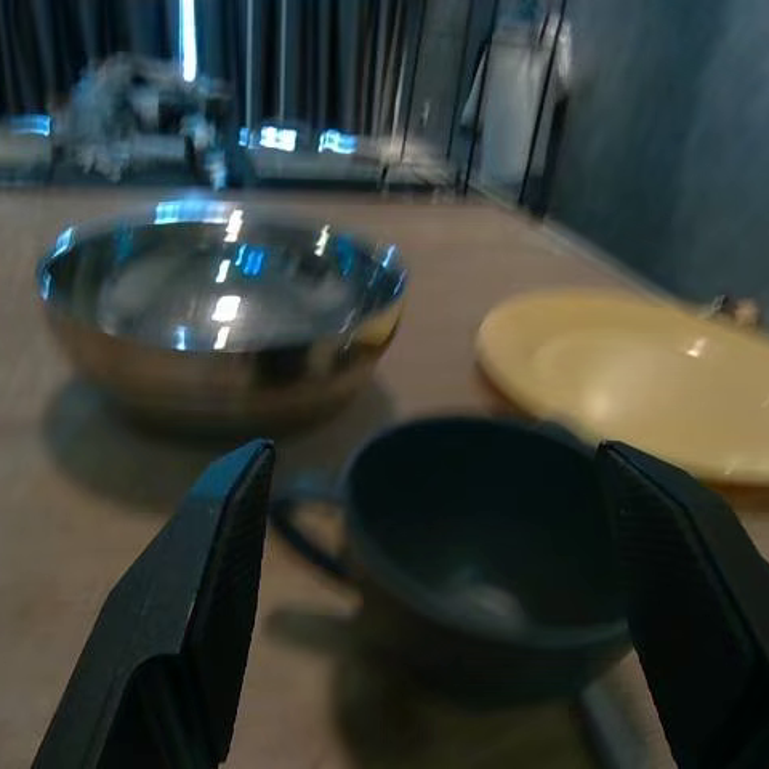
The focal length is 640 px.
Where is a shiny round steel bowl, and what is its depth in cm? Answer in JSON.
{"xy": [220, 316], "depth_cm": 32.1}
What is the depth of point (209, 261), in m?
0.342
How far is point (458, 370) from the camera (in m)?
0.367
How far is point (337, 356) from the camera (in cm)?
25.1
